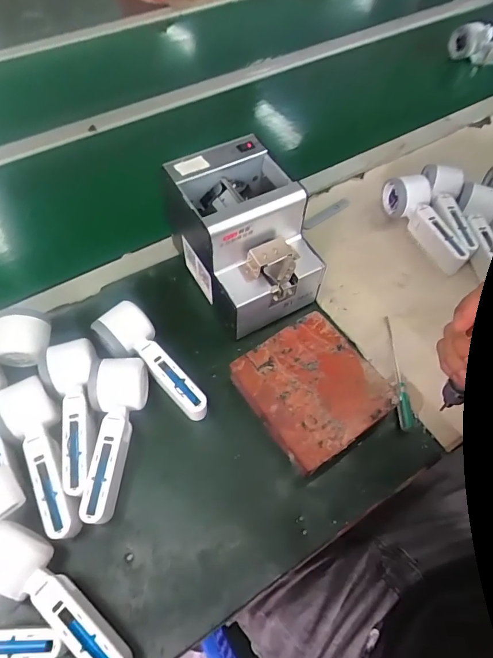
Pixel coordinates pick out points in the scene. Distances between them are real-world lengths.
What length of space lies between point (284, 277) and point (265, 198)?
3.53 inches

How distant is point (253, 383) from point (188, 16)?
112.0 cm

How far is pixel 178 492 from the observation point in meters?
0.429

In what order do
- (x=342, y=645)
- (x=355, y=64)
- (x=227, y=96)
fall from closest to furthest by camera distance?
(x=342, y=645), (x=227, y=96), (x=355, y=64)

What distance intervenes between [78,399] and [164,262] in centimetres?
22.5

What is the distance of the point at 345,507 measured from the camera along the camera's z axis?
1.377 feet

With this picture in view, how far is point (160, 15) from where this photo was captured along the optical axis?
3.397 feet

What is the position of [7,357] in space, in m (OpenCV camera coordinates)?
(-0.268, 0.032, 0.459)

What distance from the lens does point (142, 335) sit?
47.6 centimetres

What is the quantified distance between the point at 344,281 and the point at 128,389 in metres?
0.322

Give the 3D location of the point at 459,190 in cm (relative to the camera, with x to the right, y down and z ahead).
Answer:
(31.0, -20.2, 59.6)

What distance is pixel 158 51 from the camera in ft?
3.861

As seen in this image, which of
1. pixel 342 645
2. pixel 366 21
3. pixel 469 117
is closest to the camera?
pixel 342 645

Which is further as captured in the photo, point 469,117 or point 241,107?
point 241,107

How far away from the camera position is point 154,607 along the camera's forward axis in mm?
375

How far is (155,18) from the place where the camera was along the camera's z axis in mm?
1023

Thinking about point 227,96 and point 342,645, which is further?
point 227,96

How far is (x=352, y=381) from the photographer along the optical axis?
45.1 centimetres

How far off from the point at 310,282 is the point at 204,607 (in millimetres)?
354

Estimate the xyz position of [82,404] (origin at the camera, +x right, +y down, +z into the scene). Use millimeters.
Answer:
(-173, 79, 431)

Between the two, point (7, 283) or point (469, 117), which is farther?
point (7, 283)

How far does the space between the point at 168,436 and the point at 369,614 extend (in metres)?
0.303

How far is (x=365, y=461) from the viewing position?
445 mm
